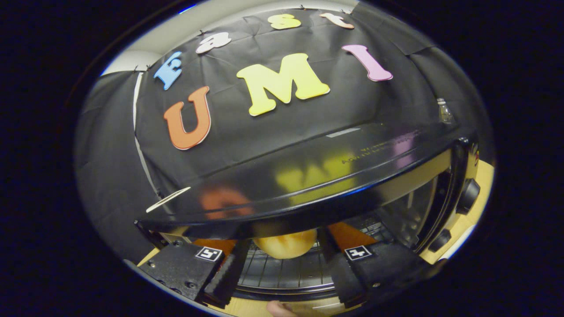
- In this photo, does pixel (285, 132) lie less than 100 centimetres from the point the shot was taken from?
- yes
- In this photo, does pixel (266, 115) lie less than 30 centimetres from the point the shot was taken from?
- no
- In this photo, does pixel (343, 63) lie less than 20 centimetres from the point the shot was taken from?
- no
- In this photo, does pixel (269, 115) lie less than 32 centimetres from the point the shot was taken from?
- no
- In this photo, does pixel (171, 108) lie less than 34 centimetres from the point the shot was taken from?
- no
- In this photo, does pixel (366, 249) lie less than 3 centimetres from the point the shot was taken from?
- no
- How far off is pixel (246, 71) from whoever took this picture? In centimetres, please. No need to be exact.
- about 52 centimetres
